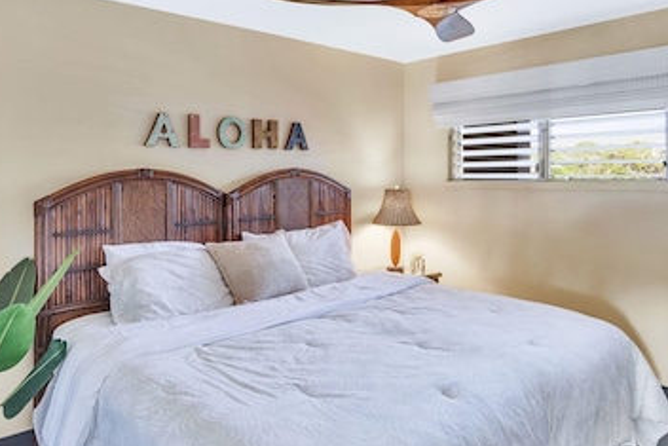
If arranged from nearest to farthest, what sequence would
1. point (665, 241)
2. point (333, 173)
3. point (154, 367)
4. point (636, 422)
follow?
1. point (154, 367)
2. point (636, 422)
3. point (665, 241)
4. point (333, 173)

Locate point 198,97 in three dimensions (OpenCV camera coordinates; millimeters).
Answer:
(-876, -821, 3195)

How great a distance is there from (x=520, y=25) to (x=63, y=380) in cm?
332

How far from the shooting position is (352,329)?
8.00ft

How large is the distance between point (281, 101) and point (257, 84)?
9.3 inches

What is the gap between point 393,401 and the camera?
1686 mm

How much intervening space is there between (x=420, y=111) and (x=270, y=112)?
4.80 ft

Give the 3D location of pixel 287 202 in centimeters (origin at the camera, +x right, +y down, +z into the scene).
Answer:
(-34, -17, 368)

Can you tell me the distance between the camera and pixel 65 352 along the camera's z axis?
2280mm

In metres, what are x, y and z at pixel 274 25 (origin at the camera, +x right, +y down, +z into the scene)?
(-0.40, -1.35, 3.30)

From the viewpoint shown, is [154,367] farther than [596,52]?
No

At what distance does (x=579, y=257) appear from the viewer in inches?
135

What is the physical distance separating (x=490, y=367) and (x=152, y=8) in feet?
8.75

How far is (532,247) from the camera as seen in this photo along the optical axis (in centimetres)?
367

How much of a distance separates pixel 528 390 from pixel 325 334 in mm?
889

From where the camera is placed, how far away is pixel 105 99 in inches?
111

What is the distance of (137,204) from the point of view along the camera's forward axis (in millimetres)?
2956

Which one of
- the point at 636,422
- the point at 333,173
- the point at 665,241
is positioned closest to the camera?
the point at 636,422

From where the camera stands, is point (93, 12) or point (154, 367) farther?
point (93, 12)

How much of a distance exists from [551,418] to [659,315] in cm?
172

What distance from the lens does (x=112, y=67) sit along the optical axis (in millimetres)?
2834

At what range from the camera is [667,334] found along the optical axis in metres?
3.11

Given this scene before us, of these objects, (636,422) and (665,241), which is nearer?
(636,422)
